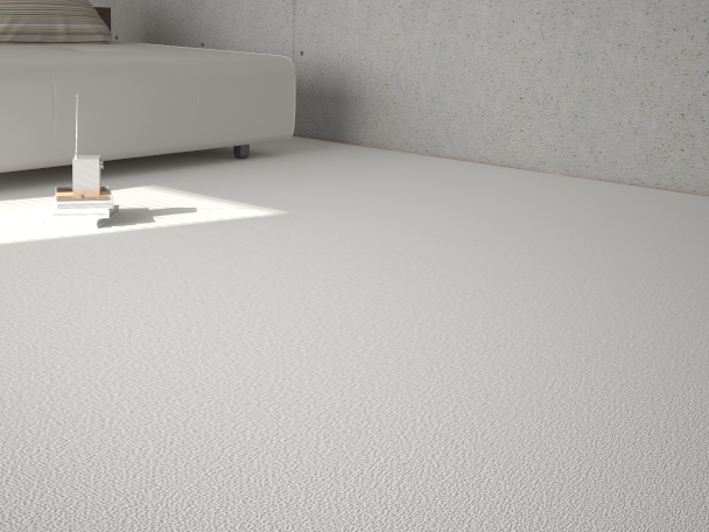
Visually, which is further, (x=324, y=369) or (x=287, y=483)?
(x=324, y=369)

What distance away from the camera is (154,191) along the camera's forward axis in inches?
171

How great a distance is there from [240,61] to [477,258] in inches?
86.0

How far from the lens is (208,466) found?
6.11 ft

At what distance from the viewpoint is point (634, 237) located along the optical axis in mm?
3762

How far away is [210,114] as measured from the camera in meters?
4.94

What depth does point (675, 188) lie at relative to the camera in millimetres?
4785

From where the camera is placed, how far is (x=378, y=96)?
5810 mm

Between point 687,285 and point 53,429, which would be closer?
point 53,429

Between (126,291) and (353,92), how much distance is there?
3251 millimetres

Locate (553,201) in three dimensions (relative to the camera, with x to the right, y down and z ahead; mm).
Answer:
(864, -280, 4424)

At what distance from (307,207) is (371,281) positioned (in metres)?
1.13

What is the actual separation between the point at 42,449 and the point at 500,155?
3.80m

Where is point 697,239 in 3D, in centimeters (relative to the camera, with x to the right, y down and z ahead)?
(128, -10, 375)

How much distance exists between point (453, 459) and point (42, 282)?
1.53 meters

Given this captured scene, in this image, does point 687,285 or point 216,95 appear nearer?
point 687,285

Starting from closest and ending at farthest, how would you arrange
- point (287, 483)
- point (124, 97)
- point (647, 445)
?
1. point (287, 483)
2. point (647, 445)
3. point (124, 97)

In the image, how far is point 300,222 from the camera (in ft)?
12.6

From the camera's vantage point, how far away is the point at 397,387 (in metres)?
2.24

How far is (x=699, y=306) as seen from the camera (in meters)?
2.90

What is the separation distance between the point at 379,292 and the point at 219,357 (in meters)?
0.69

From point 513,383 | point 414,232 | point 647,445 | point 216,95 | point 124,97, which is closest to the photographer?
point 647,445

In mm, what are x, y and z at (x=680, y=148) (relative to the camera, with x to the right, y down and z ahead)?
(1535, -549, 4731)
